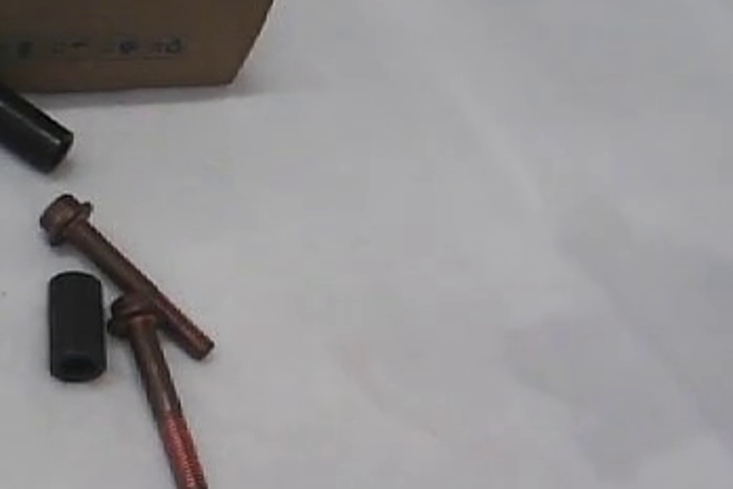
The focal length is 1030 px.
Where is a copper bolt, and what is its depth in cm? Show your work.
Location: (64, 221)
Edges: (51, 204), (204, 356)
Span in pixels = √((204 − 51)² + (356 − 204)²) = 216 px
Actual span ≈ 7.3 cm
Depth = focal length × actual span / span in pixels = 1030 × 7.3 / 216 = 34.8 cm
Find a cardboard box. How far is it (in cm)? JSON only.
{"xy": [26, 22], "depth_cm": 36.6}
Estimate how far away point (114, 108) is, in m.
0.419
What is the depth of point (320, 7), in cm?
53.2
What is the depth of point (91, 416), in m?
0.336
